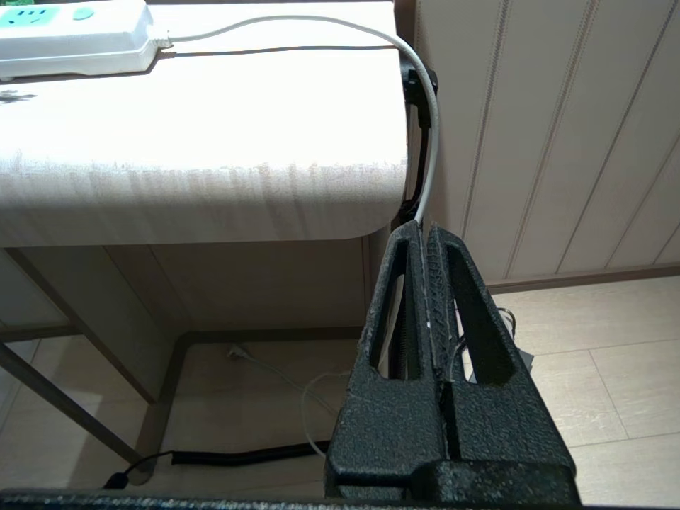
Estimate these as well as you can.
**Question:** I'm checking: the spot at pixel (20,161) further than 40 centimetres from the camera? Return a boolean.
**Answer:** false

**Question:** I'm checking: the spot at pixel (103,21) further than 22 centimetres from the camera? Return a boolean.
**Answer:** true

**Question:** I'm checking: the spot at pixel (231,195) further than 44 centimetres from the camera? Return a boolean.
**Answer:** false

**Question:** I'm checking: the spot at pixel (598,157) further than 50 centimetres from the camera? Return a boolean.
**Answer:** true

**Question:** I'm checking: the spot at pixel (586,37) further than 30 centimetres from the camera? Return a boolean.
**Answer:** true

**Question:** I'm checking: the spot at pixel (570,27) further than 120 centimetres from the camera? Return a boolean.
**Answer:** false

